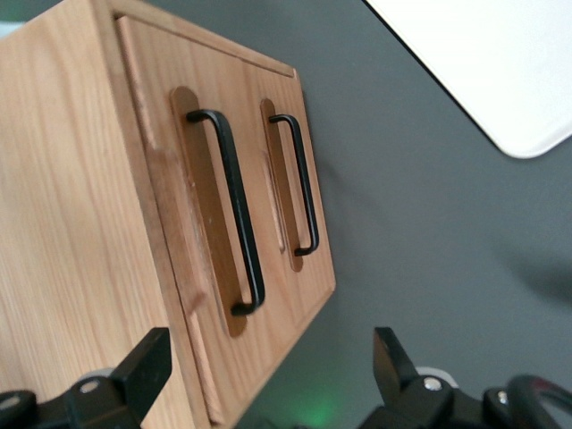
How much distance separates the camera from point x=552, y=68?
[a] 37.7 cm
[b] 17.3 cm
[a] 37.7 cm
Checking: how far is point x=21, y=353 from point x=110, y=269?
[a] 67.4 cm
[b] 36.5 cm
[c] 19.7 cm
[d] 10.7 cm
[c] 19.7 cm
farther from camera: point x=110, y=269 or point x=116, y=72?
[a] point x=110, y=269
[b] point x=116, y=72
[a] point x=110, y=269
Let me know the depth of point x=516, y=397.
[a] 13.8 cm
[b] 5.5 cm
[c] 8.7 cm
[c] 8.7 cm
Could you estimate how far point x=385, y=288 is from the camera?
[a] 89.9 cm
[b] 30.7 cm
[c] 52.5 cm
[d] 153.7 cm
[c] 52.5 cm
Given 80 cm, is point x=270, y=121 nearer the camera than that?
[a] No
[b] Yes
[b] Yes
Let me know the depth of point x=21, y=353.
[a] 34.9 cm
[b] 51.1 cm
[a] 34.9 cm
